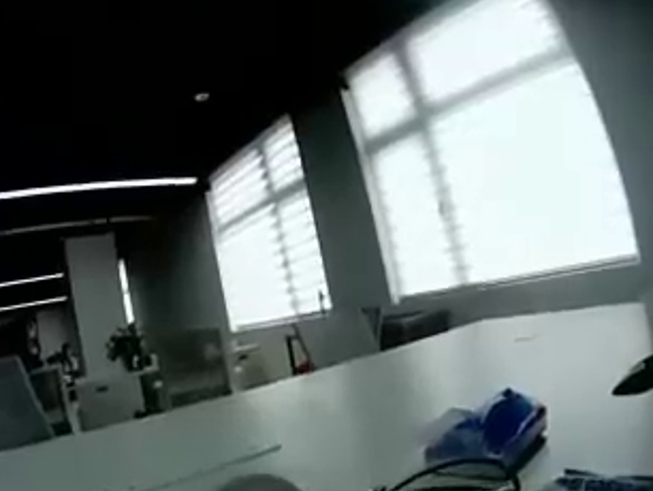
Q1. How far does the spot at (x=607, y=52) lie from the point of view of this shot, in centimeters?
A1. Roughly 193.9 cm.

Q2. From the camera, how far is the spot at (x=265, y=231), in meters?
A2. Around 4.468 m.

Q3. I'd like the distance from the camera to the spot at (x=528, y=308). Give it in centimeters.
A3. Roughly 246.7 cm from the viewpoint.

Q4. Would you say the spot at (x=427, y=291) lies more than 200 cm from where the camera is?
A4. yes

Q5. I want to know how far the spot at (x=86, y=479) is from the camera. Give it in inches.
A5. 22.5 in or so.

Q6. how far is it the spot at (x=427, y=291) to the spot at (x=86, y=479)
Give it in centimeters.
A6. ~272.7 cm

